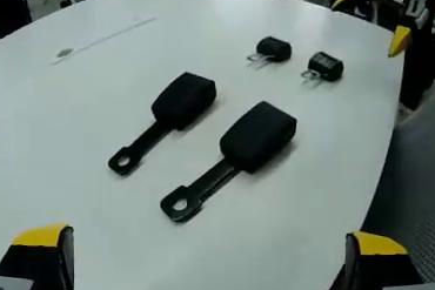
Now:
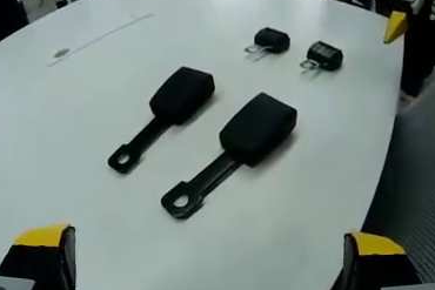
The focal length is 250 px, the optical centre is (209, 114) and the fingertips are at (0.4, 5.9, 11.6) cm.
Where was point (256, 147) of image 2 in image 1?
[255, 154]
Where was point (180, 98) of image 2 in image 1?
[182, 103]
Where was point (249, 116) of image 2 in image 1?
[250, 124]
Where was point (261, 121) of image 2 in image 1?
[261, 129]
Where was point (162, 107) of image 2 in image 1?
[164, 111]
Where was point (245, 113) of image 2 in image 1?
[245, 120]
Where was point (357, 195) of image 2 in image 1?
[354, 204]
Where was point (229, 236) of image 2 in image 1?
[227, 242]
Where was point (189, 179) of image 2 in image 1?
[189, 183]
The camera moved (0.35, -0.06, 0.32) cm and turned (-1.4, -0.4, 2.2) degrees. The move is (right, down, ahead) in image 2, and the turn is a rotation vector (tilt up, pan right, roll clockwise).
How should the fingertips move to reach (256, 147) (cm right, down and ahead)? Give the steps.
Match in image 1: (255, 154)
Lens distortion: small
With the camera's turn undone = (255, 154) rotated by (1.4, 0.4, -2.2) degrees = (258, 146)
Shift in x = 258 − 256 = 2 px, too small to triangulate
Estimated depth ≈ 22.8 cm
Right of the camera = (x − centre x) × depth ÷ focal length = (256 − 209) × 22.8 ÷ 250 = 4.3 cm
Down from the camera = (y − centre y) × depth ÷ focal length = (147 − 114) × 22.8 ÷ 250 = 3.0 cm
From the fingertips = (right, down, depth) − fingertips = (4.3, 3.0, 22.8) − (0.4, 5.9, 11.6) = (3.9, -2.9, 11.2) cm
Would closing now pinch that exact spot? no
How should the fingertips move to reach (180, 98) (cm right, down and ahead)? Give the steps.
Match in image 1: (182, 103)
Lens distortion: small
With the camera's turn undone = (182, 103) rotated by (1.4, 0.4, -2.2) degrees = (183, 98)
Shift in x = 183 − 180 = 3 px, too small to triangulate
Estimated depth ≈ 28.6 cm
Right of the camera = (x − centre x) × depth ÷ focal length = (180 − 209) × 28.6 ÷ 250 = -3.3 cm
Down from the camera = (y − centre y) × depth ÷ focal length = (98 − 114) × 28.6 ÷ 250 = -1.8 cm
From the fingertips = (right, down, depth) − fingertips = (-3.3, -1.8, 28.6) − (0.4, 5.9, 11.6) = (-3.7, -7.7, 17.0) cm
Would closing now pinch that exact spot? no
